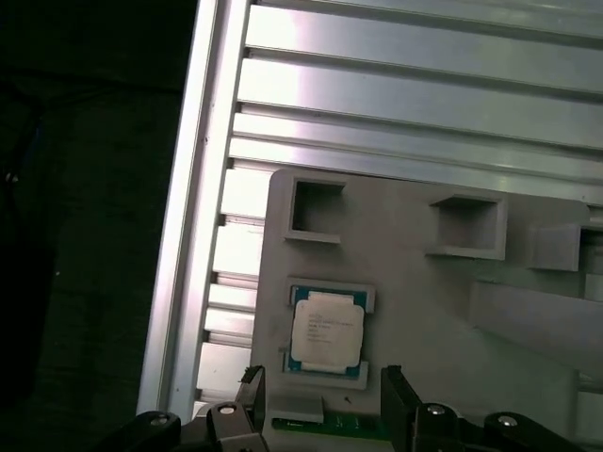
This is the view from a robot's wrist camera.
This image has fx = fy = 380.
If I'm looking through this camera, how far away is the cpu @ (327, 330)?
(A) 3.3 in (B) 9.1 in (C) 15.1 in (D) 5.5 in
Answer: (B)
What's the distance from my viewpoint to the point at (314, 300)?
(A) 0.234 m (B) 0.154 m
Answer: (A)
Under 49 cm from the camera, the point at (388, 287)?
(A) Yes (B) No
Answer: (A)
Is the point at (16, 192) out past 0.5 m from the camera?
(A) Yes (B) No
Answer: (A)
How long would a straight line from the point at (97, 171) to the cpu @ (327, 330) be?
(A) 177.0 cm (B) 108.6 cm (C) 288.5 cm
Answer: (B)
